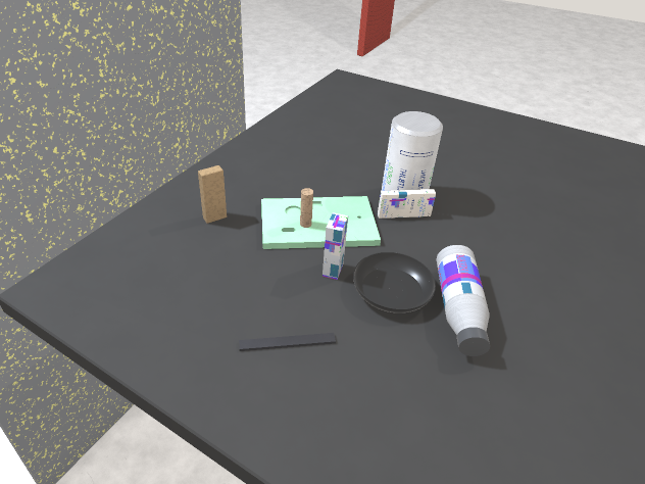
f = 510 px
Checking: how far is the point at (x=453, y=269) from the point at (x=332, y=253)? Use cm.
13.7 centimeters

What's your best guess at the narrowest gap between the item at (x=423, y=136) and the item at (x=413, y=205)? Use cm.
0.7 centimeters

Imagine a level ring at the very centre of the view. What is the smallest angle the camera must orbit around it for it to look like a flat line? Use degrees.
41°

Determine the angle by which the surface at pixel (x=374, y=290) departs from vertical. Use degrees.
90°

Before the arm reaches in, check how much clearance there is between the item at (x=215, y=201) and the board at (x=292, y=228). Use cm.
4.9 centimeters

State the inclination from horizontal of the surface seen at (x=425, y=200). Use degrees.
90°

